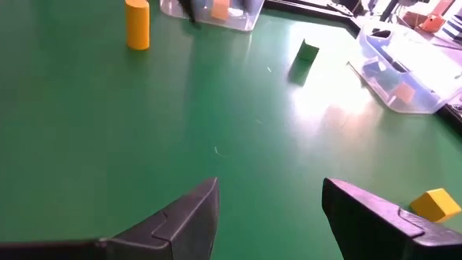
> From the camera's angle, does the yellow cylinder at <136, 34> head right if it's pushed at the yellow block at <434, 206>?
yes
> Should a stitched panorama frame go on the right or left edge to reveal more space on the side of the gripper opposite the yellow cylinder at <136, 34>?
right
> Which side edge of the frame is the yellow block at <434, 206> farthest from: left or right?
left
